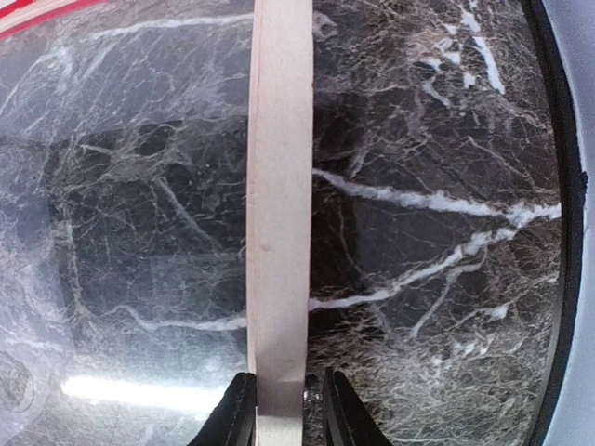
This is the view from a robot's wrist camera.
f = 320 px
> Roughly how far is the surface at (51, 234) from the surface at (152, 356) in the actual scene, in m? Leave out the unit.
0.068
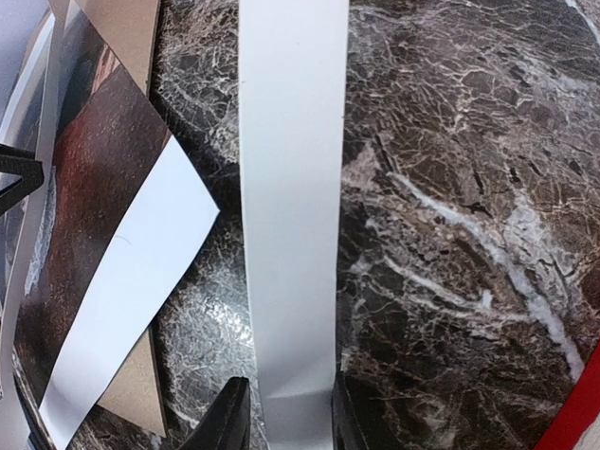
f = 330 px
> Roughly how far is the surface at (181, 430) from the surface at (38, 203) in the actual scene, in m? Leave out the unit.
0.190
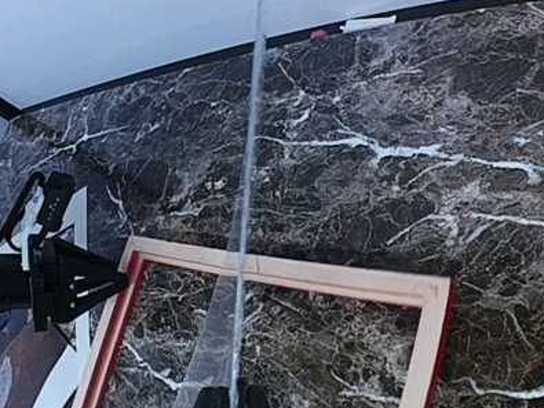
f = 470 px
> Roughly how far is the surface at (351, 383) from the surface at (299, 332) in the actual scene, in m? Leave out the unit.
0.062
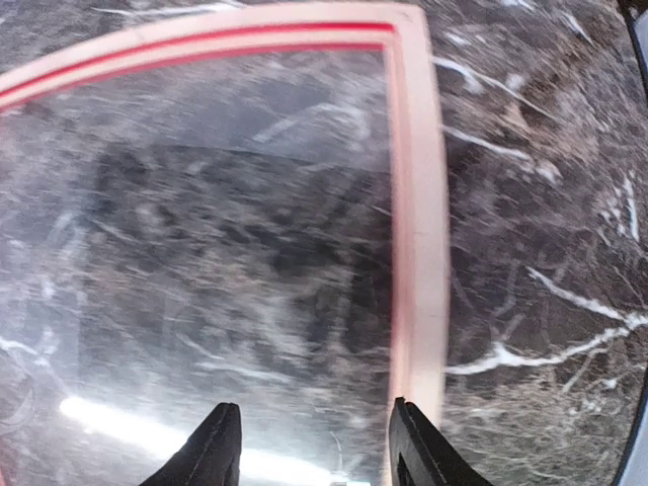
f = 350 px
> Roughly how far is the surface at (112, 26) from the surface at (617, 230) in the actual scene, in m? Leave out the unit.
0.358
